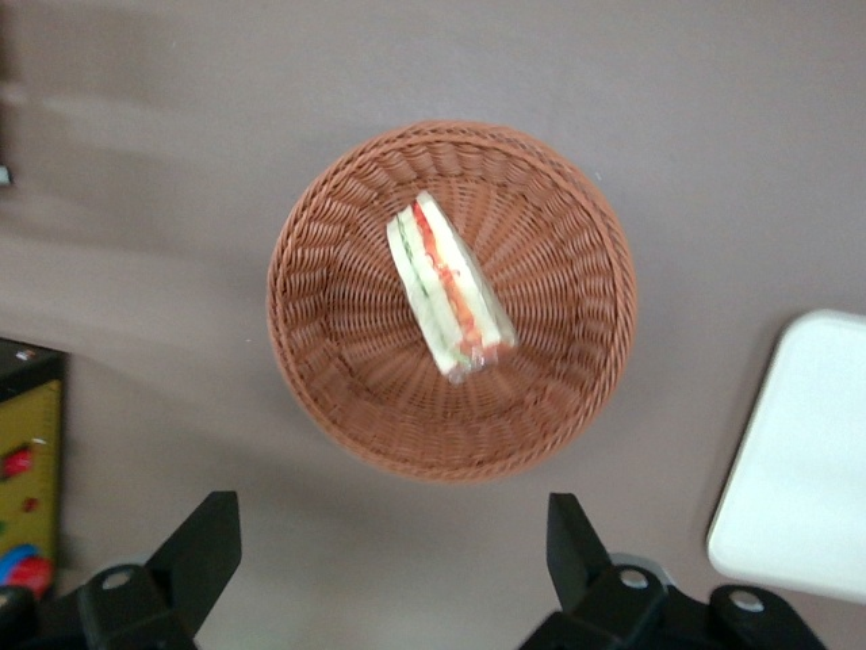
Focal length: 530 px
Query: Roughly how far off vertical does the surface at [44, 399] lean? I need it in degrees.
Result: roughly 2 degrees
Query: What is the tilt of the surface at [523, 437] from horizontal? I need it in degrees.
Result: roughly 58 degrees
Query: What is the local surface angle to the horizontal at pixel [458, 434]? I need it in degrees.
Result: roughly 43 degrees
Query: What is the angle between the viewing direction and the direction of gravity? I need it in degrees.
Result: roughly 14 degrees
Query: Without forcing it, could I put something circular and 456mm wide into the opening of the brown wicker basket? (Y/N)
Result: N
